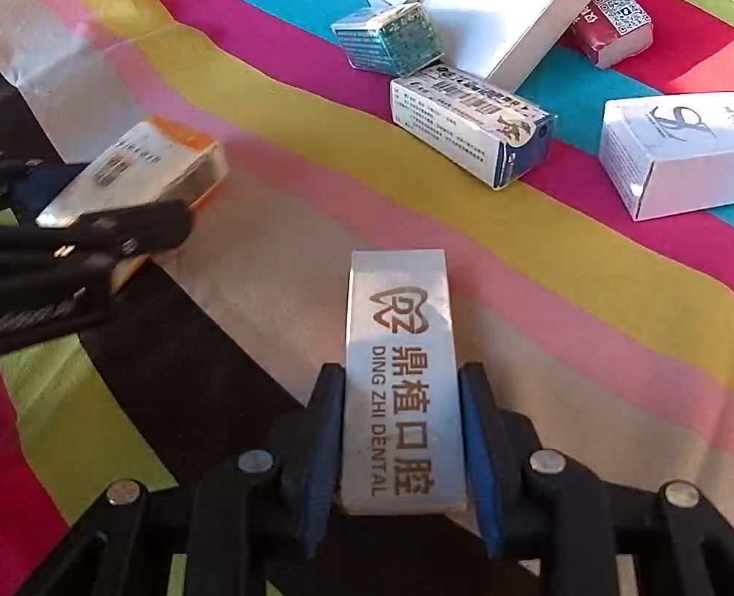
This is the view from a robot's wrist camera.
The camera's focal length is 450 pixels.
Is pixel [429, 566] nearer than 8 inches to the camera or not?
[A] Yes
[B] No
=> A
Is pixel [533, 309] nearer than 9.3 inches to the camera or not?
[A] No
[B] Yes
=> B
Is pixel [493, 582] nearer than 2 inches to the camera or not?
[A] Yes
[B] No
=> B
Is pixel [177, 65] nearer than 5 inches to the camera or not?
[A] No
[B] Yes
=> A
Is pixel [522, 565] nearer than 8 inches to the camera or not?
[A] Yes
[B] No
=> A
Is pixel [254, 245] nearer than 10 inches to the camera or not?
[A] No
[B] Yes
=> B
